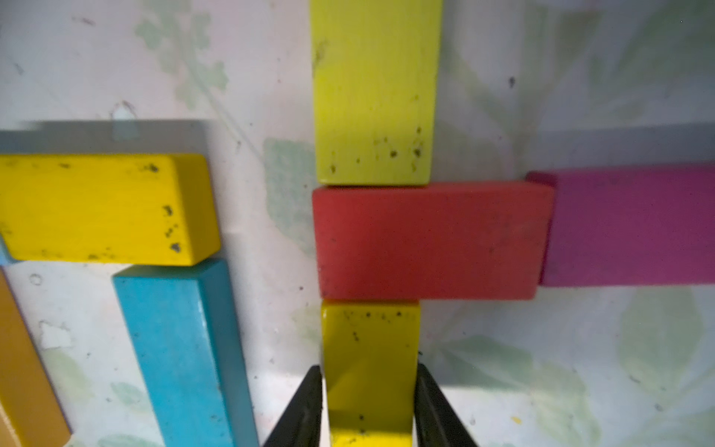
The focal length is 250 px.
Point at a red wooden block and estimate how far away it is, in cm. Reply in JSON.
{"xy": [429, 242], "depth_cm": 6.7}
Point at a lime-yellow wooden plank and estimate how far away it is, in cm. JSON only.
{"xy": [373, 89], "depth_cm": 5.8}
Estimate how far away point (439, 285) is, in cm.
7.0
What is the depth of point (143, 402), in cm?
11.2
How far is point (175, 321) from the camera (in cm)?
8.0
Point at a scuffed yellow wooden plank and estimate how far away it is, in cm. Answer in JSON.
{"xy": [369, 340], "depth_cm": 7.6}
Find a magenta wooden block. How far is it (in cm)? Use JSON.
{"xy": [630, 226], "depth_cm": 6.2}
